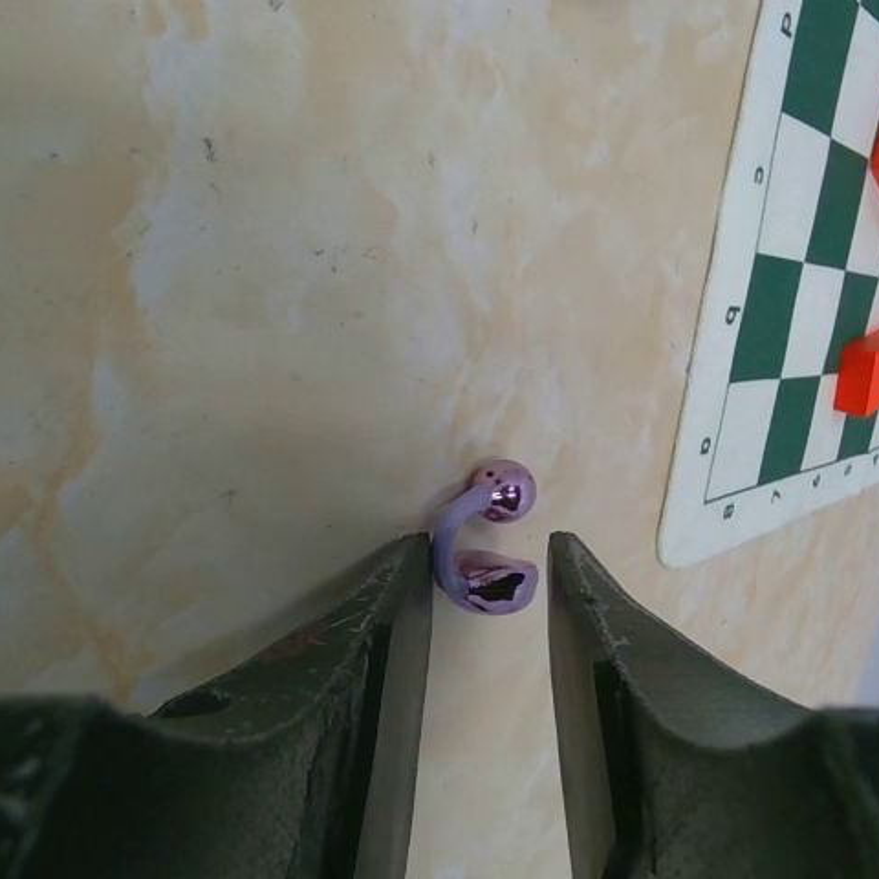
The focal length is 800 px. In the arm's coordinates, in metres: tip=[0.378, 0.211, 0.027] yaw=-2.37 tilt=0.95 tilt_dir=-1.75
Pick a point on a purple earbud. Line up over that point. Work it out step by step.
Purple earbud: at (488, 581)
Going straight down, the gripper lands at: (456, 541)
Error right in the picture ≈ 0.002 m
Error up in the picture ≈ -0.007 m
Picture right, in the arm's axes = (cos(yaw), sin(yaw)) = (cos(-2.37), sin(-2.37)) = (-0.717, -0.697)
Picture up, in the arm's axes = (-sin(yaw), cos(yaw)) = (0.697, -0.717)
Move = error right × picture right + error up × picture up = 0.002 × (-0.717, -0.697) + (-0.007) × (0.697, -0.717) = (-0.006, 0.004) m
New position = tip + move = (0.378, 0.211) + (-0.006, 0.004) = (0.372, 0.215) m
Distance to move = √((-0.006)² + 0.004²) = 0.007 m
Lined up to begin with (within 0.02 m)? 0.007 < 0.02, so yes
